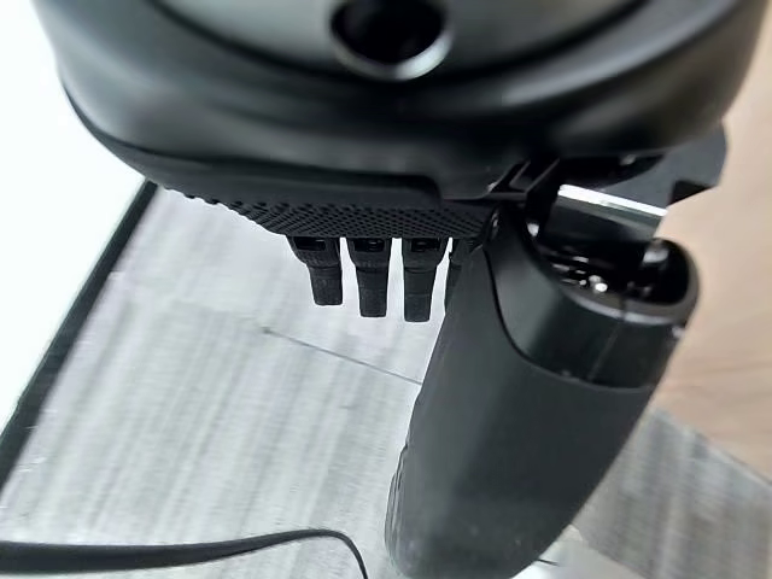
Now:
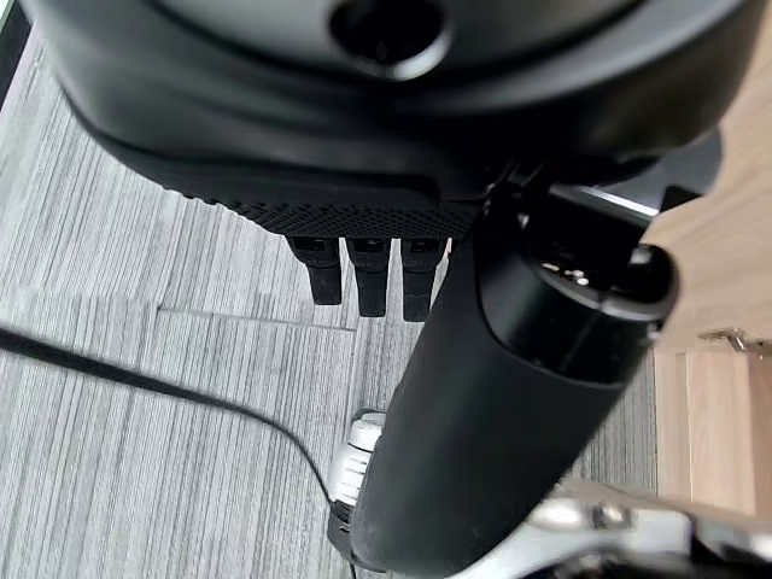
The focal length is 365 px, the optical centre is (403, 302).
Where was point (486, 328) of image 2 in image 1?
on the gripper
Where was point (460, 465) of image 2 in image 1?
on the gripper
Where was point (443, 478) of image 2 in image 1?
on the gripper
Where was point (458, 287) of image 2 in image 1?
on the gripper
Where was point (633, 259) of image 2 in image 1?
on the gripper
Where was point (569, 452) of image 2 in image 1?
on the gripper
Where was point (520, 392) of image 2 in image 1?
on the gripper
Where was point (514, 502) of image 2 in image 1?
on the gripper
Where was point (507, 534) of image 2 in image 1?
on the gripper
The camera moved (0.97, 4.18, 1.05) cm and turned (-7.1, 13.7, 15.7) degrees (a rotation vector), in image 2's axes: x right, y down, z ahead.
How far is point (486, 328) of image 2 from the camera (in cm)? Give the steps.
Match in image 1: it moves with the camera, so can't triangulate
Estimated depth ≈ 6.1 cm
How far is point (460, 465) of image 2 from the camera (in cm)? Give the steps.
Match in image 1: it moves with the camera, so can't triangulate
Estimated depth ≈ 7.5 cm
